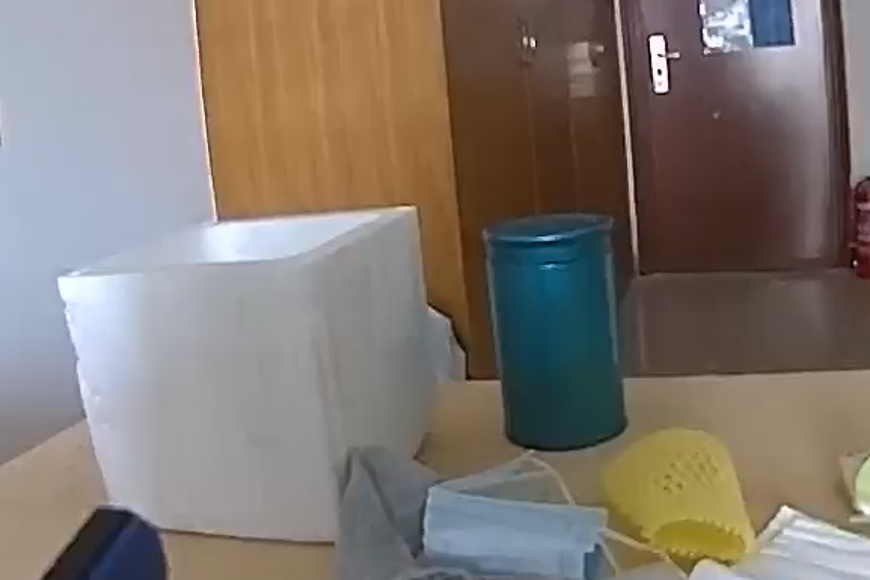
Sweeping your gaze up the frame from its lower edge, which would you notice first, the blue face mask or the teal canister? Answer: the blue face mask
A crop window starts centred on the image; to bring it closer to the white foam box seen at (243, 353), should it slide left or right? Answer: left
